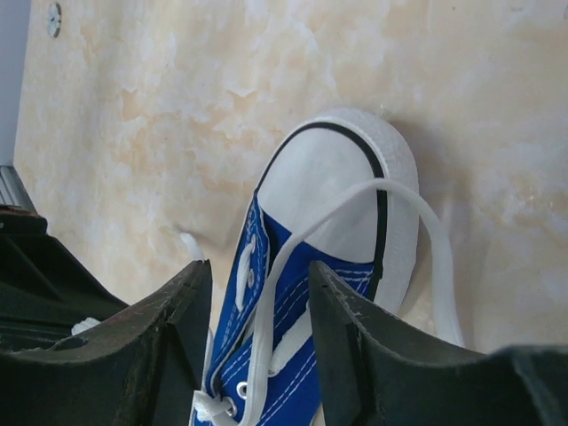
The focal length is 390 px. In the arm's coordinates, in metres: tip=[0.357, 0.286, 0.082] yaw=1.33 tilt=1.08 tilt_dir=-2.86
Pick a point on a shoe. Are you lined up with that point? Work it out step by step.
Shoe: pixel (338, 206)
Spot straight below the gripper: (287, 264)
Error right in the picture ~ 0.023 m
Error up in the picture ~ 0.024 m
Picture right, in the arm's axes = (cos(yaw), sin(yaw)) = (cos(1.33), sin(1.33)) = (0.238, 0.971)
Picture up, in the arm's axes = (-sin(yaw), cos(yaw)) = (-0.971, 0.238)
Move = error right * picture right + error up * picture up = 0.023 * (0.238, 0.971) + 0.024 * (-0.971, 0.238) = (-0.018, 0.028) m
Goal = tip + move = (0.357, 0.286) + (-0.018, 0.028) = (0.339, 0.314) m
Distance to move = sqrt((-0.018)**2 + 0.028**2) = 0.033 m
Lined up (within 0.02 m)? 0.033 >= 0.02, so no
